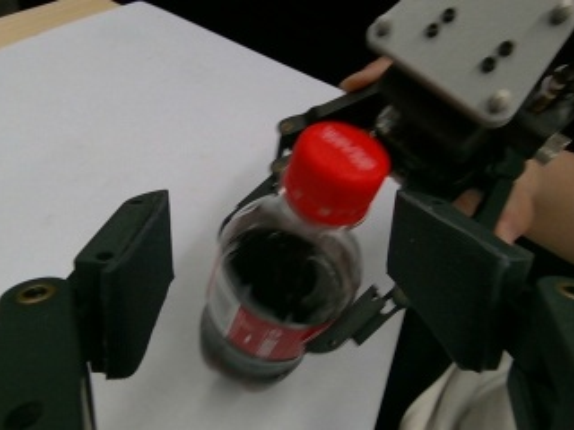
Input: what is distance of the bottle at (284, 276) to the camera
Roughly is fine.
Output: 16 cm.
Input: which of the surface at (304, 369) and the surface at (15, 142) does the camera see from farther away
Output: The surface at (15, 142).
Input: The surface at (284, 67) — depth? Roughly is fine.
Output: 54 cm.
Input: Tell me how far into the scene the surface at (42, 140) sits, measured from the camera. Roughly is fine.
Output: 34 cm.
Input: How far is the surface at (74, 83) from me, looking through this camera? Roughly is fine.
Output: 40 cm.
